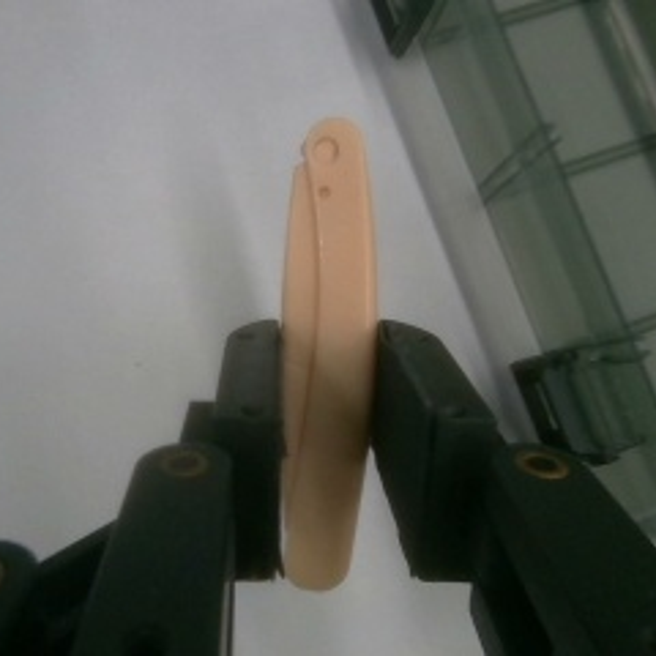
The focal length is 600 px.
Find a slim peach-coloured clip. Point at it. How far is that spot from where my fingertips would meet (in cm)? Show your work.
Where the fingertips would meet: pixel (318, 362), depth ~ 11.2 cm
Slim peach-coloured clip: pixel (326, 258), depth ~ 8.4 cm
Forward = object depth - fingertip depth = 8.4 - 11.2 = -2.8 cm
Right of the fingertips ~ -0.1 cm
Down from the fingertips ~ -1.6 cm
Total distance = sqrt(forward**2 + right**2 + down**2) = sqrt((-2.8)**2 + (-0.1)**2 + (-1.6)**2) = 3.2 cm
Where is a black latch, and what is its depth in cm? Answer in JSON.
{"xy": [569, 397], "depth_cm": 13.7}
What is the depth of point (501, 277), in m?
0.165
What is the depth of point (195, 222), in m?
0.162
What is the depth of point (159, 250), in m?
0.161
